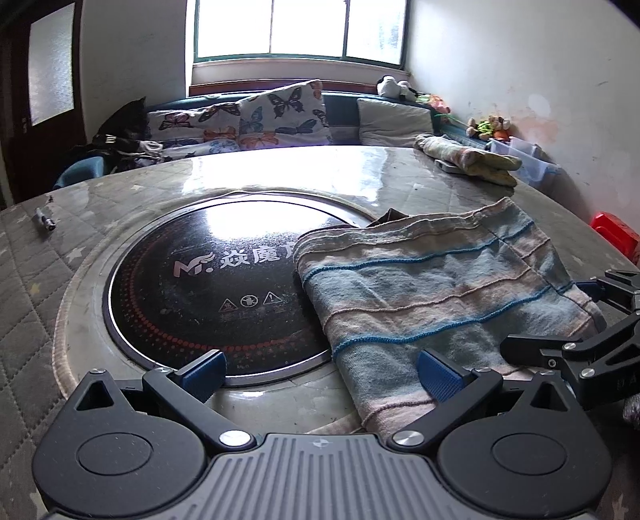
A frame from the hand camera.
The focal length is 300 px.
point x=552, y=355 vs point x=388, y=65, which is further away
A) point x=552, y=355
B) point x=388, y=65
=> B
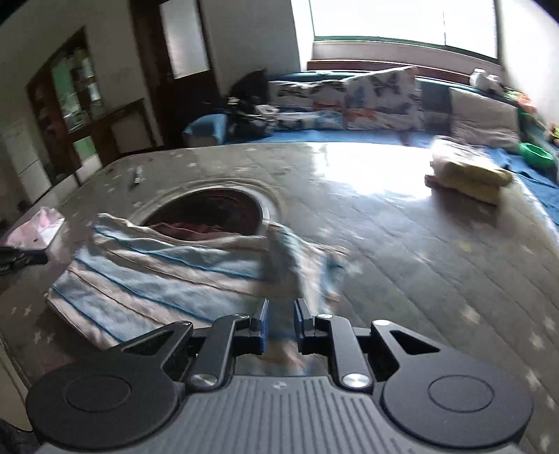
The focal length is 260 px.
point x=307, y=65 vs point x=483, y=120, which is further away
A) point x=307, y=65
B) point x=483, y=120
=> A
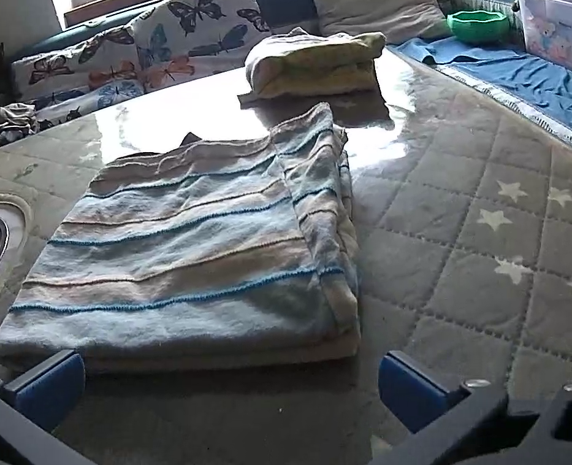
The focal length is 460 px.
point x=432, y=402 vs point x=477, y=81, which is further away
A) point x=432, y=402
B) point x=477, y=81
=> B
